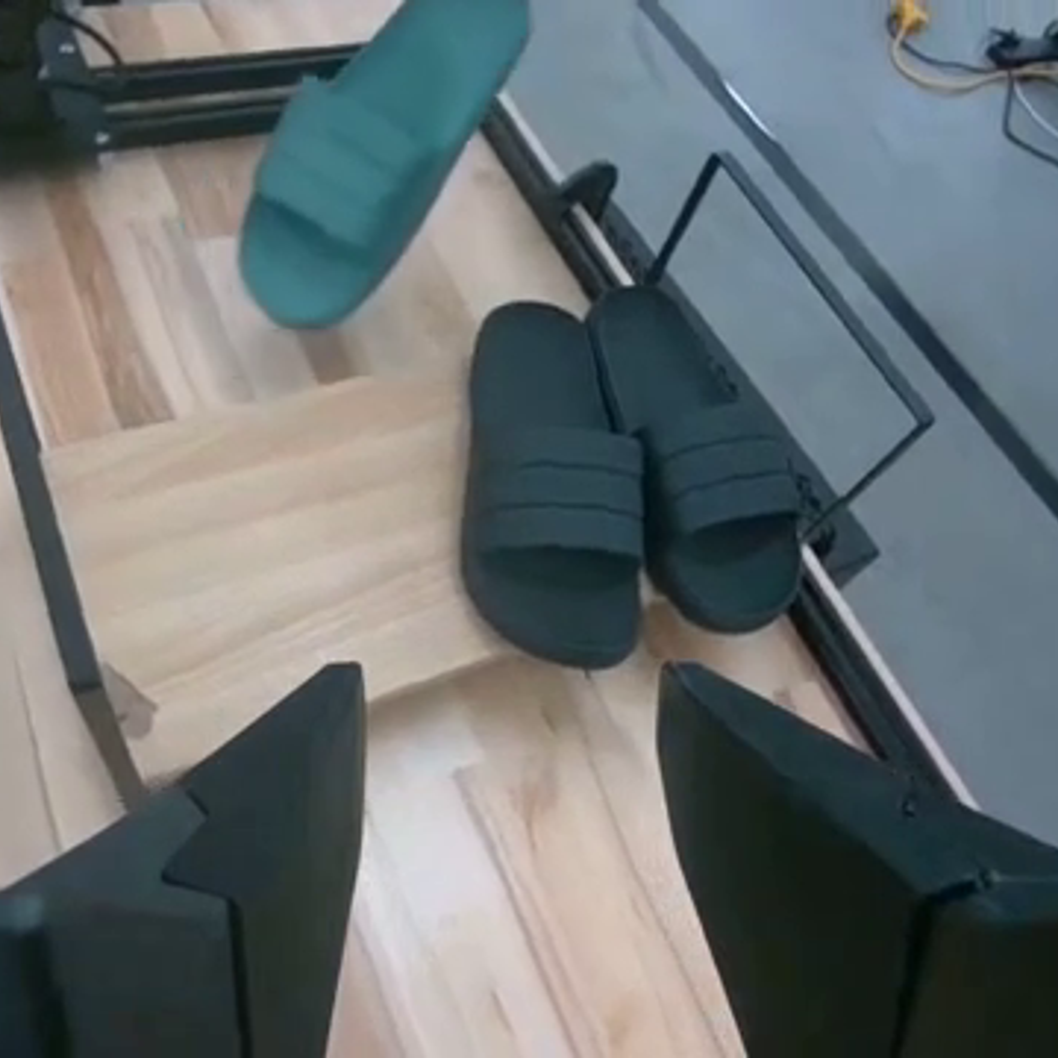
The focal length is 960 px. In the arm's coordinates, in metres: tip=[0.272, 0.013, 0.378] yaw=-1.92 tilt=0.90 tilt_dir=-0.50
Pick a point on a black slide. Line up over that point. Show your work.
Black slide: pixel (553, 468)
Spot straight below the gripper: (291, 991)
Error right in the image: about 0.115 m
Error up in the image: about 0.248 m
Image right, in the arm's axes = (cos(yaw), sin(yaw)) = (cos(-1.92), sin(-1.92)) = (-0.342, -0.940)
Image up, in the arm's axes = (-sin(yaw), cos(yaw)) = (0.940, -0.342)
Move = error right * image right + error up * image up = 0.115 * (-0.342, -0.940) + 0.248 * (0.940, -0.342) = (0.194, -0.193) m
New position = tip + move = (0.272, 0.013) + (0.194, -0.193) = (0.466, -0.180) m
Distance to move = sqrt(0.194^2 + (-0.193)^2) = 0.274 m
Lined up before moving (within 0.02 m)? 0.274 >= 0.02, so no
